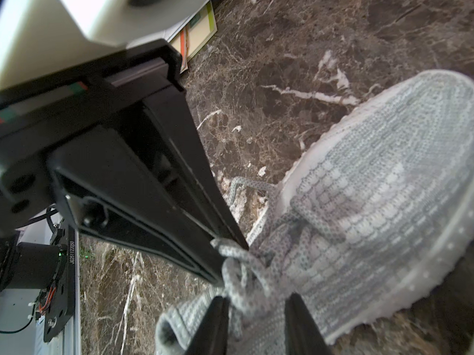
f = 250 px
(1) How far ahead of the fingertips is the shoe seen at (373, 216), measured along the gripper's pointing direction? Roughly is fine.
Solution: The shoe seen at (373, 216): 3 centimetres.
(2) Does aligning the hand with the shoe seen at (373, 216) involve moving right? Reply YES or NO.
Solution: YES
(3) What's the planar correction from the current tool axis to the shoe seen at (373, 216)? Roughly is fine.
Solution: Go 5 centimetres right and 2 centimetres up.
